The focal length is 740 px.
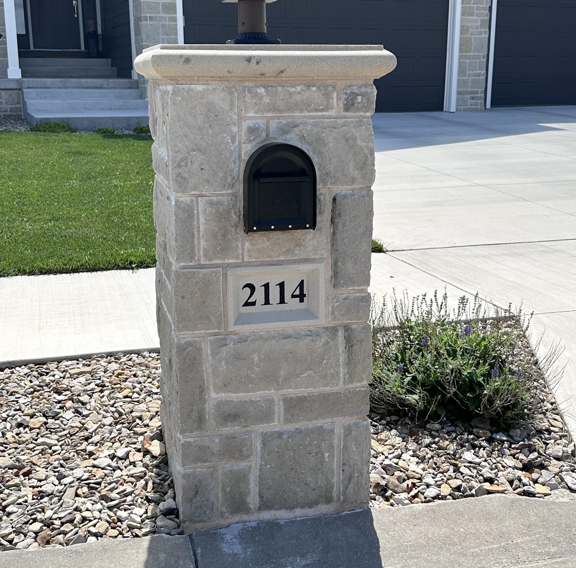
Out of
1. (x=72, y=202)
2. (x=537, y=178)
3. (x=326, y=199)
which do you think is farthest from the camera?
(x=537, y=178)

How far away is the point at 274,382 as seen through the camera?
2.71 m

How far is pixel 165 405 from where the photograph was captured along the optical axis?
318 centimetres

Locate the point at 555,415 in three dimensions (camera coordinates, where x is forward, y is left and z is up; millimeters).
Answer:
(3656, -1320, -649)

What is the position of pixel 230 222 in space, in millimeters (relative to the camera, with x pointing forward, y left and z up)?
(2494, 192, 207)

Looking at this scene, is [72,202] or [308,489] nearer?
[308,489]

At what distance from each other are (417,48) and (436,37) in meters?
0.60

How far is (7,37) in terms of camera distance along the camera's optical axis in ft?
46.9

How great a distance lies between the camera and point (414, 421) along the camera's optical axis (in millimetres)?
3604

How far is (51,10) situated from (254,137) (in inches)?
658

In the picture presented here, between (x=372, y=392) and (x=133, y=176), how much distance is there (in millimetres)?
6218

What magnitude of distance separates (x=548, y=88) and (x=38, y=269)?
16.9 metres

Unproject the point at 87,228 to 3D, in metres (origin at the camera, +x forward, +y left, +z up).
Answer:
(6.82, 1.85, 0.51)

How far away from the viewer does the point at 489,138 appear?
43.9 feet

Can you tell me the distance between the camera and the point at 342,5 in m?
16.4

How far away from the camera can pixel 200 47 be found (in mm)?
2346

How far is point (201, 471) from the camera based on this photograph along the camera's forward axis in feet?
8.96

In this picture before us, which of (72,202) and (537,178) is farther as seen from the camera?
(537,178)

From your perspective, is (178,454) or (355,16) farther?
(355,16)

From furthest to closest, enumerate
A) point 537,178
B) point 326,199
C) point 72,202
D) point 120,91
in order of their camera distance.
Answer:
point 120,91, point 537,178, point 72,202, point 326,199

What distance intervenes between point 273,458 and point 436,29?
1649 cm

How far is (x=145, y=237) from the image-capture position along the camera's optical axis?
655 cm

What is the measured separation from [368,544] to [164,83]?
176 cm
